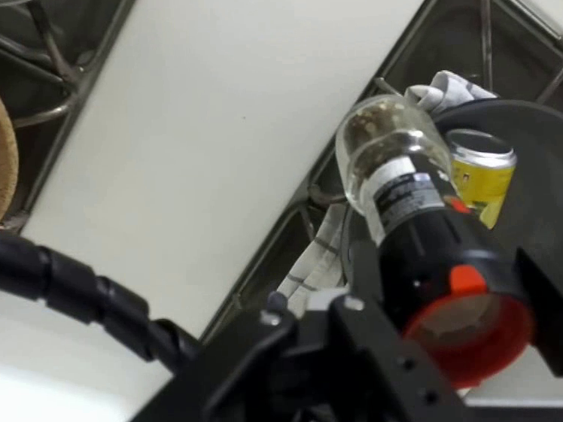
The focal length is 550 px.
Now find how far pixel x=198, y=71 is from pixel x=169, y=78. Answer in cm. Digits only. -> 2.0
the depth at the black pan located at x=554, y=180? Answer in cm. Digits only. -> 41.9
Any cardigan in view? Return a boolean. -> False
